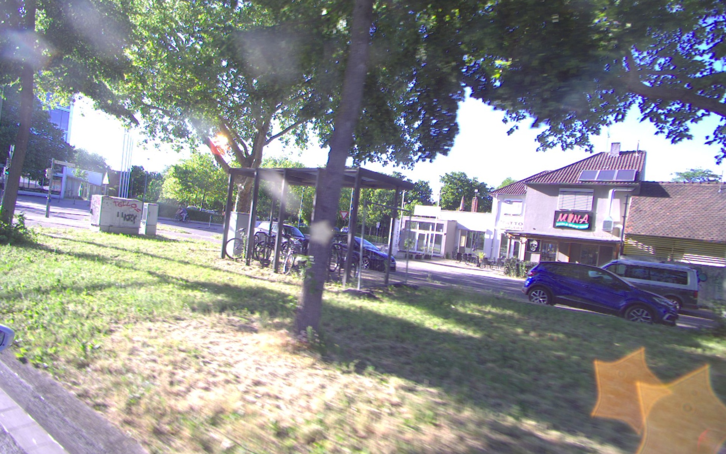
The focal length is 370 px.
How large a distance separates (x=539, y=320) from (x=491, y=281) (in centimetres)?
1399

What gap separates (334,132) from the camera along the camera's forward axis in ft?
13.4

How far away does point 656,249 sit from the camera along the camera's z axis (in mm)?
19611

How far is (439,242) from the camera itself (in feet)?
140

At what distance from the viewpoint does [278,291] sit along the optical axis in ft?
23.7

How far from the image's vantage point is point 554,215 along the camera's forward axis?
2684 centimetres

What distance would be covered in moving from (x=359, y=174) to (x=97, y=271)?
5338mm

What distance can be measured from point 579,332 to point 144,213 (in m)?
16.2

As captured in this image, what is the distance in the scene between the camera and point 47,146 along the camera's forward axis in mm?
52901

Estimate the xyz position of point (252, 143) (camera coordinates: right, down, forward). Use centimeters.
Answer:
(-746, -598, 2468)

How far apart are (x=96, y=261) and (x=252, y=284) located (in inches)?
138

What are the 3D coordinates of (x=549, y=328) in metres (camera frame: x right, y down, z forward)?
(3.27, 1.56, 6.61)

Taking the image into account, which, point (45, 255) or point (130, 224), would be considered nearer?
point (45, 255)

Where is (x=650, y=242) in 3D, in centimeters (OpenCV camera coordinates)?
(1516, 26, 1978)

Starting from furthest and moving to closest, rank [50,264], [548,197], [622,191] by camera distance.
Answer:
1. [548,197]
2. [622,191]
3. [50,264]

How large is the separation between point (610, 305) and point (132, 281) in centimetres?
1200

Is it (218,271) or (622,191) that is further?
(622,191)

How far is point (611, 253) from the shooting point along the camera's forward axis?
80.9 feet

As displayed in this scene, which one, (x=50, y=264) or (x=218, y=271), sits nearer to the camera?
(x=50, y=264)

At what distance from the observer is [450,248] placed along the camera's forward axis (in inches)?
1508

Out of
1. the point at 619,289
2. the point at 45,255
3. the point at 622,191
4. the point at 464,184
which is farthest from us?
the point at 464,184

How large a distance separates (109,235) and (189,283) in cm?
931

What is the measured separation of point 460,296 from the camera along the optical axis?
923cm
